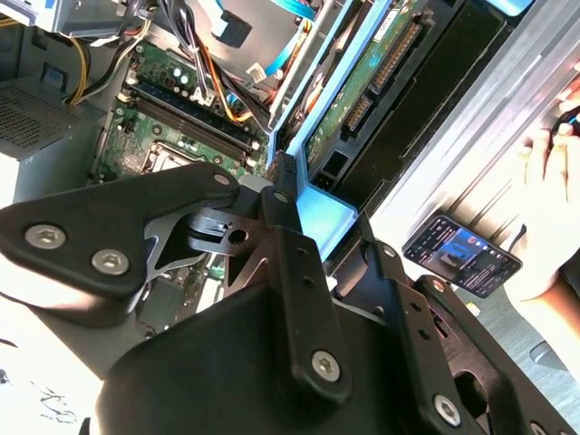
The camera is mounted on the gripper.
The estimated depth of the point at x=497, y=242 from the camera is 488 millimeters.
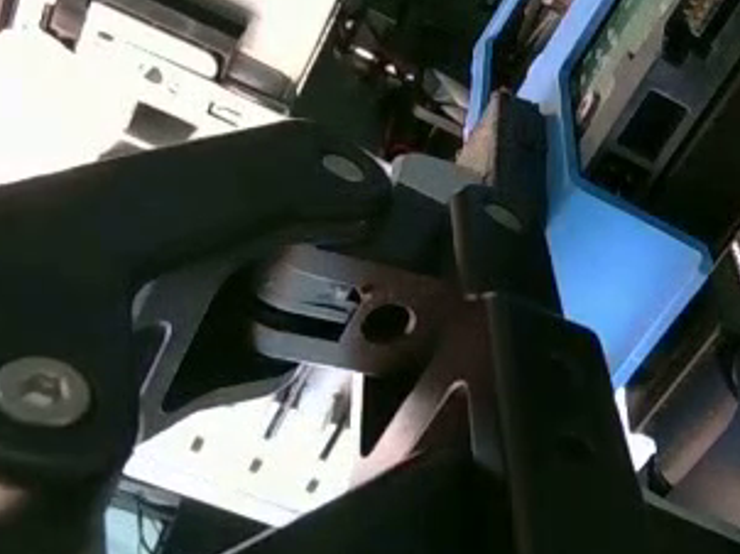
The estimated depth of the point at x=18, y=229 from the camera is 86 millimeters.
